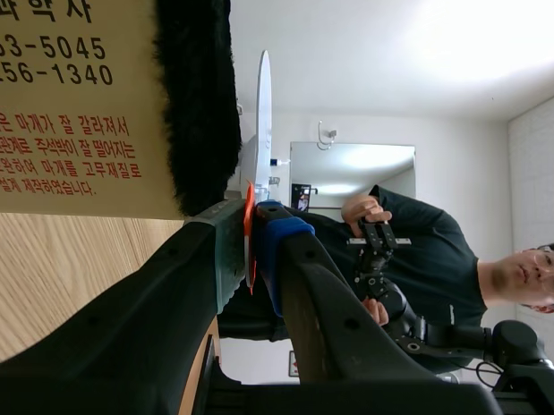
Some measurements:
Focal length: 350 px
The estimated depth of the spot at pixel column 360, row 131 from the camera is 8.3 feet.
In the comparison between the spot at pixel column 479, row 72 and the spot at pixel column 500, row 246, the closer to the camera is the spot at pixel column 479, row 72.
The depth of the spot at pixel column 520, row 211 minus the depth of the spot at pixel column 197, row 86 comes out to 7.0 feet.
The spot at pixel column 437, row 156 and the spot at pixel column 479, row 72 are 2.4 feet apart.
The depth of the spot at pixel column 437, row 156 is 8.1 feet.
Relative to the camera, the spot at pixel column 303, row 164 sits at a depth of 8.9 feet.
As the crow flies, the spot at pixel column 303, row 164 to the spot at pixel column 500, row 246 is 5.0 feet.
